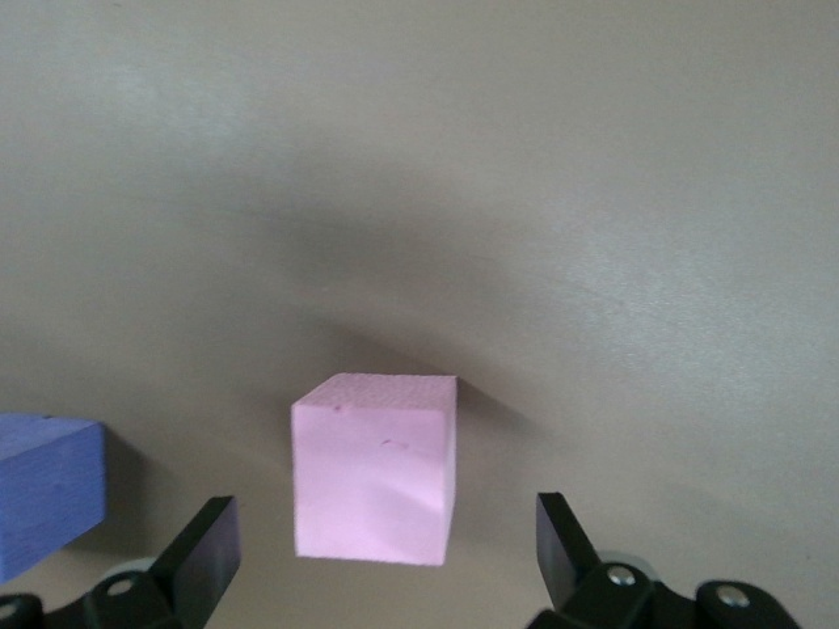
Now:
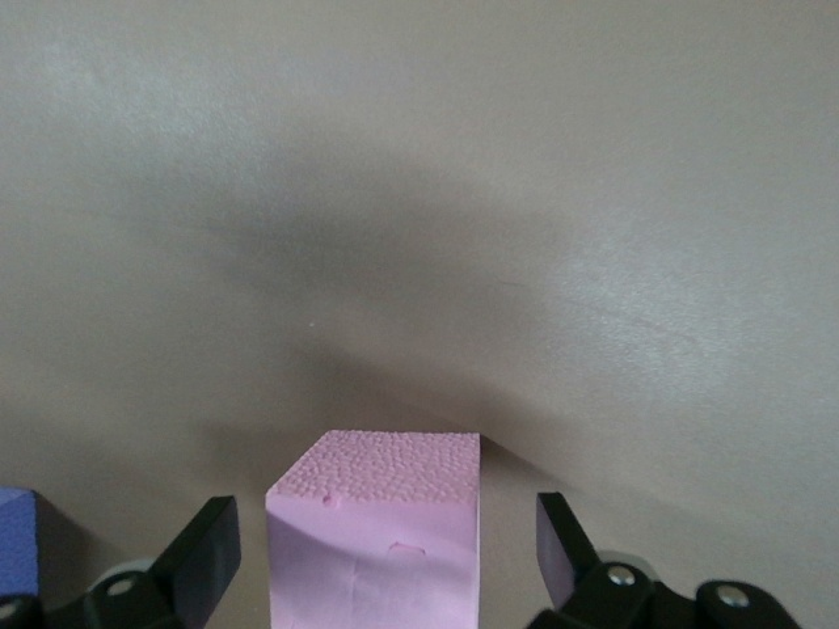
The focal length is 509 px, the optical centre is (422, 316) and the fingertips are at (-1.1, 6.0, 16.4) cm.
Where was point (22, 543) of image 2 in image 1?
[91, 462]
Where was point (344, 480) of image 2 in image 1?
[350, 398]
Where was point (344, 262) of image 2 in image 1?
[351, 240]
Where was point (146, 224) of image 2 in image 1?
[195, 209]
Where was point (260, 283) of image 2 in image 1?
[285, 257]
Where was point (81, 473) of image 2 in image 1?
[140, 408]
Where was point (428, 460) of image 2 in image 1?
[413, 389]
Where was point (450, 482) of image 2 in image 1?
[428, 400]
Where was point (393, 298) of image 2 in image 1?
[390, 269]
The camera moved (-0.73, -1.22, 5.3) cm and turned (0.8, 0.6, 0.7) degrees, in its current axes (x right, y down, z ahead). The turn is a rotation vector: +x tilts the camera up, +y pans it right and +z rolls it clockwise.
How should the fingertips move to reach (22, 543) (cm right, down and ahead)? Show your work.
Same point in image 1: (91, 462)
Lens distortion: small
With the camera's turn undone = (91, 462) rotated by (-0.8, -0.6, -0.7) degrees = (84, 475)
Parallax in y = 475 - 543 = -68 px
Pixels from centre = 475 - 316 = 159 px
Depth = (focal length * move down - pixels from centre * move ahead) / parallax = (509 * (-1.22) - 159 * 5.3) / (-68) = (-620.98 - 842.7) / (-68) = -1463.68 / (-68) = 21.5 cm
Right of the camera ≈ -17.1 cm
Down from the camera ≈ 9.7 cm
Offset = (right, down, depth) - fingertips = (-17.1, 9.7, 21.5) - (-1.1, 6.0, 16.4) = (-16.0, 3.7, 5.1) cm
If I closed now, would that point be between the fingertips? no
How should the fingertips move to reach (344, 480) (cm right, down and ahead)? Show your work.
Same point in image 1: (350, 398)
Lens distortion: small
With the camera's turn undone = (350, 398) rotated by (-0.8, -0.6, -0.7) degrees = (345, 406)
Parallax in y = 406 - 480 = -74 px
Pixels from centre = 406 - 316 = 90 px
Depth = (focal length * move down - pixels from centre * move ahead) / parallax = (509 * (-1.22) - 90 * 5.3) / (-74) = (-620.98 - 477) / (-74) = -1097.98 / (-74) = 14.8 cm
Right of the camera = (x - centre x) * depth / focal length = (344 - 422) * 14.8 / 509 = -2.3 cm
Down from the camera = (y - centre y) * depth / focal length = (480 - 316) * 14.8 / 509 = 4.8 cm
Offset = (right, down, depth) - fingertips = (-2.3, 4.8, 14.8) - (-1.1, 6.0, 16.4) = (-1.2, -1.2, -1.6) cm
If I closed now, would that point be between the fingertips? maybe
